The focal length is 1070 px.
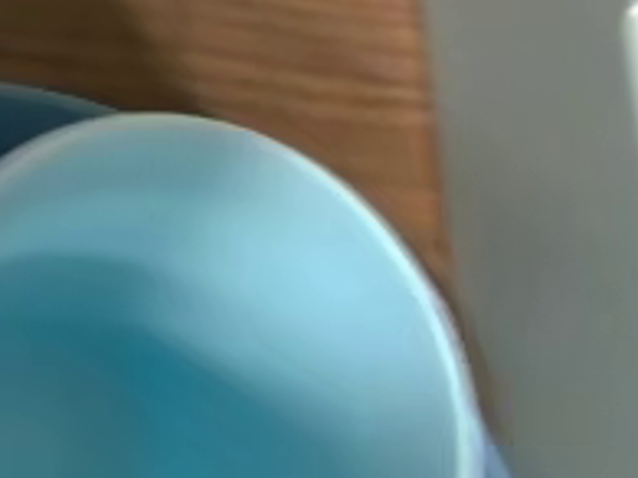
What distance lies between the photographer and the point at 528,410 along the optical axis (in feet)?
0.783

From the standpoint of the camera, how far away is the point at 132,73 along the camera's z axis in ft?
0.772

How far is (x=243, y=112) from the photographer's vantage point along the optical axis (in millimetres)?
247

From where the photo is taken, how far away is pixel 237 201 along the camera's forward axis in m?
0.148

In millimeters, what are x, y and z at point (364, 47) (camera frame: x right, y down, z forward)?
(9, -46, 270)

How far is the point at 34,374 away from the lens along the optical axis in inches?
7.64

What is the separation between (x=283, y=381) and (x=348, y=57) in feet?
0.394

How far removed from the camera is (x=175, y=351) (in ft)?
0.610

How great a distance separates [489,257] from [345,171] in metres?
0.037

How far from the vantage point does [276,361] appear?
0.167m

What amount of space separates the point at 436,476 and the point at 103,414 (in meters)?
0.078

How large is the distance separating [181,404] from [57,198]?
64 mm

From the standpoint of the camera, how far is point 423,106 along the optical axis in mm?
274

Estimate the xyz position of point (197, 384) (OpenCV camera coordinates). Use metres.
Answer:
(-0.021, 0.025, 0.186)

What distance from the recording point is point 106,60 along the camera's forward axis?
0.763 feet

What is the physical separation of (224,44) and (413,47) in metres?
0.052

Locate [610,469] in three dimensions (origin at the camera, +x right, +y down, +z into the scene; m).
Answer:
(0.054, 0.045, 0.221)
